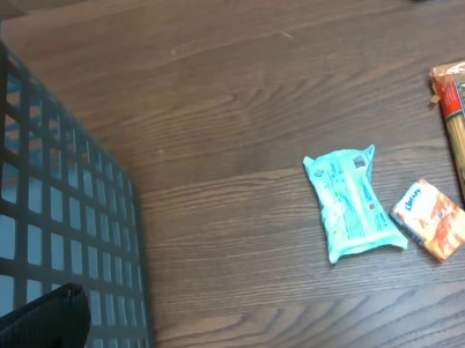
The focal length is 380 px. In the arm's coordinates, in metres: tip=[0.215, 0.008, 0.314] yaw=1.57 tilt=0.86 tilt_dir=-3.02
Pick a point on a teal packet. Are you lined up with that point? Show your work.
Teal packet: pixel (352, 202)
Going straight down, the gripper lands at: (324, 323)
Error right in the image ≈ 0.036 m
Error up in the image ≈ 0.121 m
Image right, in the arm's axes = (cos(yaw), sin(yaw)) = (cos(1.57), sin(1.57)) = (0.001, 1.000)
Image up, in the arm's axes = (-sin(yaw), cos(yaw)) = (-1.000, 0.001)
Move = error right × image right + error up × image up = 0.036 × (0.001, 1.000) + 0.121 × (-1.000, 0.001) = (-0.121, 0.036) m
New position = tip + move = (0.215, 0.008) + (-0.121, 0.036) = (0.094, 0.044) m
Length of the move = √((-0.121)² + 0.036²) = 0.126 m
Lined up (within 0.02 m)? 0.126 ≥ 0.02, so no
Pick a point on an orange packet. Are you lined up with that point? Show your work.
Orange packet: pixel (433, 219)
Going straight down, the gripper lands at: (324, 323)
Error right in the image ≈ 0.117 m
Error up in the image ≈ 0.100 m
Image right, in the arm's axes = (cos(yaw), sin(yaw)) = (cos(1.57), sin(1.57)) = (0.001, 1.000)
Image up, in the arm's axes = (-sin(yaw), cos(yaw)) = (-1.000, 0.001)
Move = error right × image right + error up × image up = 0.117 × (0.001, 1.000) + 0.100 × (-1.000, 0.001) = (-0.100, 0.117) m
New position = tip + move = (0.215, 0.008) + (-0.100, 0.117) = (0.115, 0.125) m
Length of the move = √((-0.100)² + 0.117²) = 0.154 m
Lined up (within 0.02 m)? 0.154 ≥ 0.02, so no
